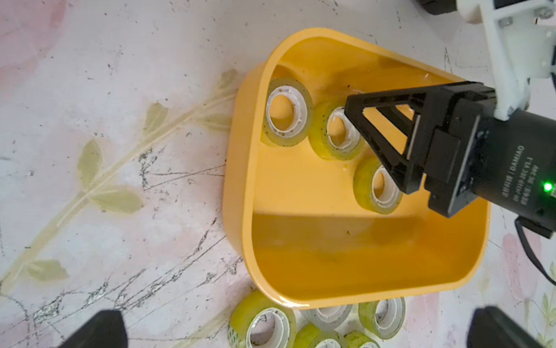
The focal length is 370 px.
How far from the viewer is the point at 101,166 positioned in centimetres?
22.8

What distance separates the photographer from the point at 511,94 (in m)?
0.200

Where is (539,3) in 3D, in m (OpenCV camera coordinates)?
(0.142, -0.086, 0.180)

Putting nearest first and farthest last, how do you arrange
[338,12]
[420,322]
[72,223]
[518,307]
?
[72,223]
[338,12]
[420,322]
[518,307]

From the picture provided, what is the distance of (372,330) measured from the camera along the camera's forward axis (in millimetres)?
335

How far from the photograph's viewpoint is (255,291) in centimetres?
28.5

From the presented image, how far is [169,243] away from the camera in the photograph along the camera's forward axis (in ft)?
0.829

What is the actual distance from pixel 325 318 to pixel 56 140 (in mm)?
223

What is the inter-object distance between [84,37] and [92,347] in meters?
0.184

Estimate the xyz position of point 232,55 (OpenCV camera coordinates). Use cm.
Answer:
(-3.2, -8.2, 26.1)

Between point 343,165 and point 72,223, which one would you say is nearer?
point 72,223

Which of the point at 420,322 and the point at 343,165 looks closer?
the point at 343,165

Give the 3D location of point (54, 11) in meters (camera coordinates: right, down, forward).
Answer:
(-0.127, -0.088, 0.207)

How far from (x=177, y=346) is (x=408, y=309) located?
22.4 centimetres

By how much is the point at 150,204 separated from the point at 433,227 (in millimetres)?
263

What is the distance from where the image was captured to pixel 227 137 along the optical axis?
10.44 inches

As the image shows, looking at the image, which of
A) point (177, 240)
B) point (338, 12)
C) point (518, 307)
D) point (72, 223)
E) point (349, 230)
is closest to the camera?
point (72, 223)

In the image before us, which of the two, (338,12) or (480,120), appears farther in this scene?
(338,12)

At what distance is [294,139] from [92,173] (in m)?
0.133

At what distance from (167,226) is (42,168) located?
7.8 centimetres

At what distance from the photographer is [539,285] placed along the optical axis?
1.642 ft

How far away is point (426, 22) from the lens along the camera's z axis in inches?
14.03

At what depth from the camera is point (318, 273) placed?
280 millimetres
